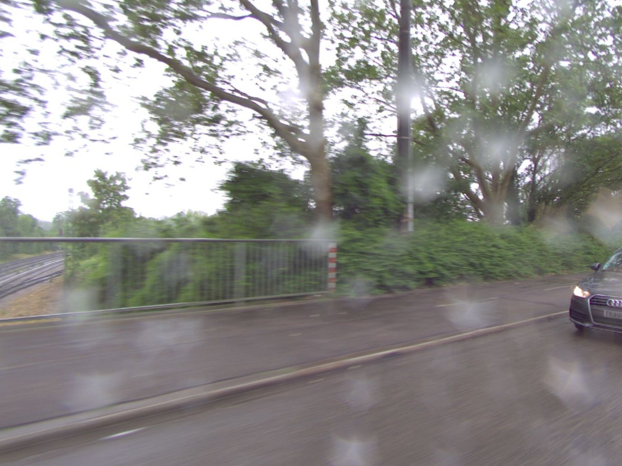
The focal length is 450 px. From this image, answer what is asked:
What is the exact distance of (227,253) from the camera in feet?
28.2

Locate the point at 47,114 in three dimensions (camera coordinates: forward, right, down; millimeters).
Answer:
(12527, -6958, -3017)

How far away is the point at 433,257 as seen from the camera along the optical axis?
11375 millimetres

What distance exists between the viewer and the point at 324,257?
986 centimetres

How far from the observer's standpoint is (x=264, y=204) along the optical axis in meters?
9.27

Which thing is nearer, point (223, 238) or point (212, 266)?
point (223, 238)

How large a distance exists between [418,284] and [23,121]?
1148 centimetres

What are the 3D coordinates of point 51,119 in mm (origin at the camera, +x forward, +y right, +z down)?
(12619, -6907, -2933)

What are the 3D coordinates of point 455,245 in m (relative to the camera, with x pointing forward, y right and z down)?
(12.15, 4.02, 0.33)

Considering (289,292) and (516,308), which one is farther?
(289,292)

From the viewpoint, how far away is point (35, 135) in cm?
1235

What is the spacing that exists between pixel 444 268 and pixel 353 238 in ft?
9.04

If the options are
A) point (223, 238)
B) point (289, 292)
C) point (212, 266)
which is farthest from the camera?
point (289, 292)

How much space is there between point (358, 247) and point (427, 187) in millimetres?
6825

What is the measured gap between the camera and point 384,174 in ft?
38.2

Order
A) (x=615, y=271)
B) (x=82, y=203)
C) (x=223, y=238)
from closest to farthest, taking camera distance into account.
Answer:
1. (x=615, y=271)
2. (x=223, y=238)
3. (x=82, y=203)

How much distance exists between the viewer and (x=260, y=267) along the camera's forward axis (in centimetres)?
1041

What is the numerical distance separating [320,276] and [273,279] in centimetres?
116

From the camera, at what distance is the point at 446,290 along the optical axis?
1055 centimetres

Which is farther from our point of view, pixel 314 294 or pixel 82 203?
pixel 82 203

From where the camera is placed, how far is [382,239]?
10.5 meters

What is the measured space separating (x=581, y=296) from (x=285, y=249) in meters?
5.22

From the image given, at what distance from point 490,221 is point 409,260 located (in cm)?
686
